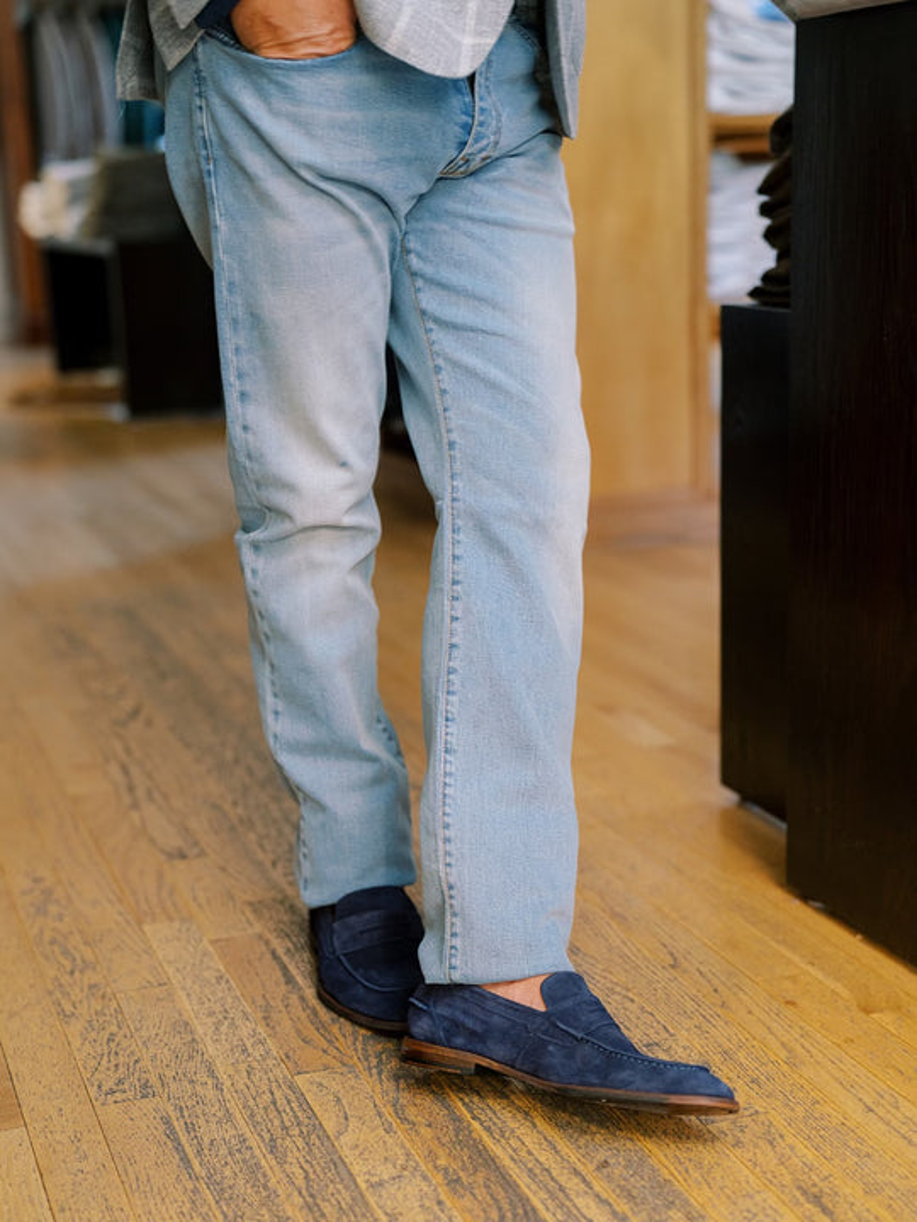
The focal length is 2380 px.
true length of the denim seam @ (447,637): 0.68 m
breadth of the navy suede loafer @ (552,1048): 0.11 m
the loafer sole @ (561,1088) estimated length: 0.31 m
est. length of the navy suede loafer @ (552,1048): 0.30 m
